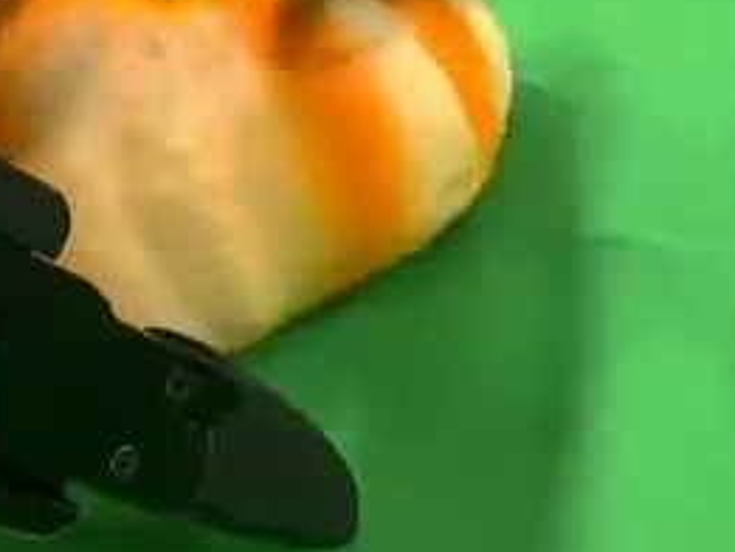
line length the spot at pixel [277, 229] to the spot at pixel [66, 7] (metres) = 0.040
estimated depth of the spot at pixel [544, 457] (metres) = 0.143
the spot at pixel [268, 26] depth estimate (metres) = 0.147
